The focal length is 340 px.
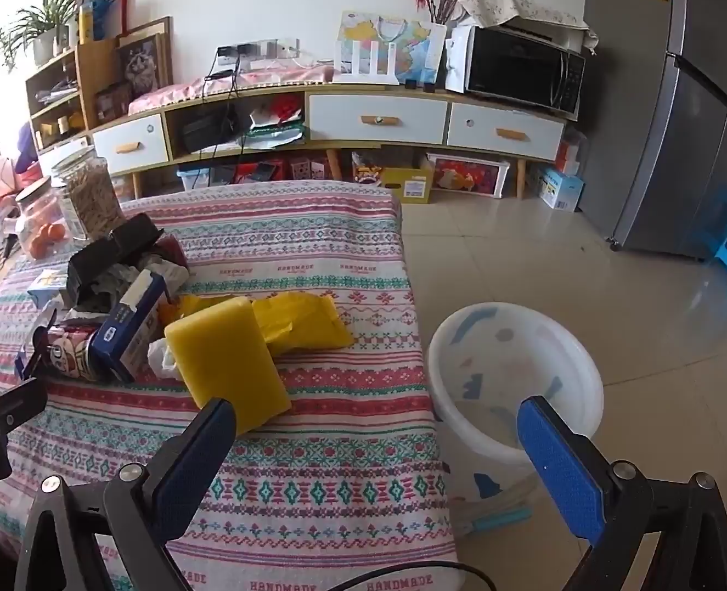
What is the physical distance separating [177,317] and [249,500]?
7.05 inches

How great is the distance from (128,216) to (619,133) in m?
1.491

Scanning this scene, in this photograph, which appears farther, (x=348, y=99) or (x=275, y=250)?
(x=348, y=99)

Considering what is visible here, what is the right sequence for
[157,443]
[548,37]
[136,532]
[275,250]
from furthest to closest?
[548,37]
[275,250]
[157,443]
[136,532]

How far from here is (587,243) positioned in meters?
1.055

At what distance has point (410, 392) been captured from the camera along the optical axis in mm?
259

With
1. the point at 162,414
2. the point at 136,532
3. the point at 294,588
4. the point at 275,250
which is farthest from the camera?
the point at 275,250

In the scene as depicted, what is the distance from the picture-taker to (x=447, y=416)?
0.813ft

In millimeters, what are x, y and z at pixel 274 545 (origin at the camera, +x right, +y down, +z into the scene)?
(-57, 152, 160)

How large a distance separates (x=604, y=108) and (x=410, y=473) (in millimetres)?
1449

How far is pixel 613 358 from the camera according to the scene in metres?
0.663

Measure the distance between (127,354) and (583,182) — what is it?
5.115 feet

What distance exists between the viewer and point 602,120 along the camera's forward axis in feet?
3.155

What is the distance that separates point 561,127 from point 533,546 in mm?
1322

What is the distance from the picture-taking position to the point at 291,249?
1.290 ft

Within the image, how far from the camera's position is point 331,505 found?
0.607 feet

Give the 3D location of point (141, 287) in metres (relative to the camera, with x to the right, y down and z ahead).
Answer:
(-0.193, -0.008, 0.249)

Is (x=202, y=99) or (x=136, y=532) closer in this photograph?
(x=136, y=532)

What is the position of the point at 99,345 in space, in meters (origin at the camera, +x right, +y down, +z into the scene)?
(-0.213, 0.039, 0.208)

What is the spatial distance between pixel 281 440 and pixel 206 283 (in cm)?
20.9

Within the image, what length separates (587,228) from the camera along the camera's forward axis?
1.155 metres

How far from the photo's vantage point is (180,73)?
1.050m

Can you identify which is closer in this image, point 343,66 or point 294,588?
point 294,588
